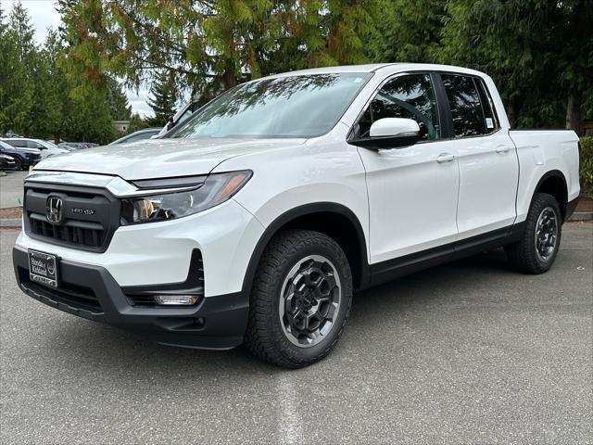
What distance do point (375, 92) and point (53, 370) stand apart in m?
2.69

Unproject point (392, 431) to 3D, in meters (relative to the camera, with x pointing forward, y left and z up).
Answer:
(2.70, -0.45, -0.98)

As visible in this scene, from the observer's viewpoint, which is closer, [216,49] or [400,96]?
[400,96]

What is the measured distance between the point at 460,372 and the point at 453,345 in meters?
0.43

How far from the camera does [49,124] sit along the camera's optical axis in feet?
135

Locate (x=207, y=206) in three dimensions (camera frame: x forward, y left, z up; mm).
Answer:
(2854, 442, 80)

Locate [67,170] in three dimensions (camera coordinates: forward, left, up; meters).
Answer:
(3.18, 1.27, 0.29)

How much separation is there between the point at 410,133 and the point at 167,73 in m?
7.80

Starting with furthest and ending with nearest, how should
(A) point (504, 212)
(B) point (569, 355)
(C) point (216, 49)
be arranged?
(C) point (216, 49), (A) point (504, 212), (B) point (569, 355)

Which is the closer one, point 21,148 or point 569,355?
point 569,355

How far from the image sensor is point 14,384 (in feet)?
10.6

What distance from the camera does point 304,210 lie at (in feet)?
10.6

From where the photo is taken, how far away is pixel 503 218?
486cm

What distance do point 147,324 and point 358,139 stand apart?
1.69 m

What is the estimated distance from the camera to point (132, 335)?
13.1 ft

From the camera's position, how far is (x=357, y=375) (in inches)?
131

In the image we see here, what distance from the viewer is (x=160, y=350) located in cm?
372

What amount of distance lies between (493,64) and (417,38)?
26.2ft

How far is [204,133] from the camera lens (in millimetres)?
4191

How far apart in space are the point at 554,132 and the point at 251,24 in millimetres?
5038

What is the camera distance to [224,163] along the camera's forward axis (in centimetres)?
295

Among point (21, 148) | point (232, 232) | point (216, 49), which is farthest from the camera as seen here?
point (21, 148)

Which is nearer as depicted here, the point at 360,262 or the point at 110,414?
the point at 110,414
